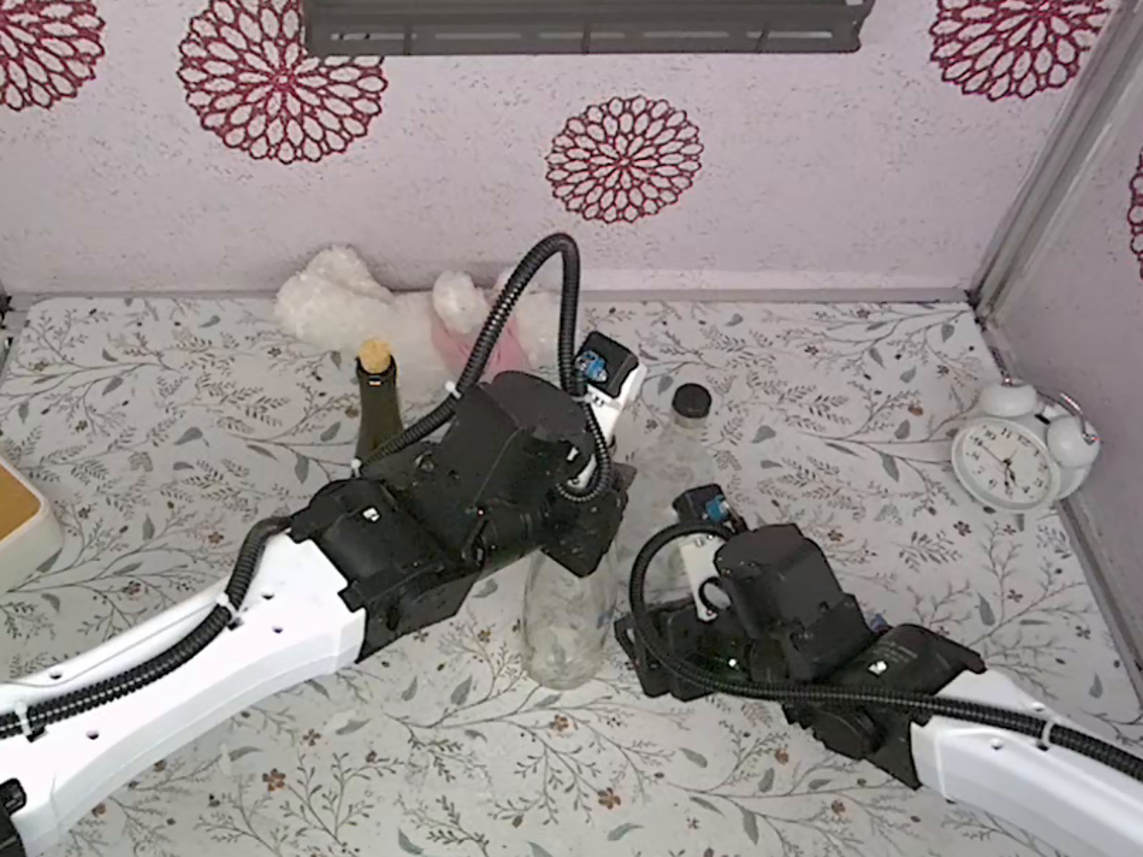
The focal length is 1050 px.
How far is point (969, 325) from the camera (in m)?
1.224
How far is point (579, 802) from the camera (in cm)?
87.1
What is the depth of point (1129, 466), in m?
0.981
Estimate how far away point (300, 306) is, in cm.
107.0
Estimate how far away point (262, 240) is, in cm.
121.0
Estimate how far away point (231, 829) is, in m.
0.859
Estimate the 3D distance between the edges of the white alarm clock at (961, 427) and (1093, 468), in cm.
11.4
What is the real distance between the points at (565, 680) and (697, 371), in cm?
41.3
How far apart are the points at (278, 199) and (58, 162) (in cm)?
23.6
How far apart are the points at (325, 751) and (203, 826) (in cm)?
11.3
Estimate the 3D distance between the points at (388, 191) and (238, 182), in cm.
16.5
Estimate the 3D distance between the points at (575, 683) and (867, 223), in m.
0.654
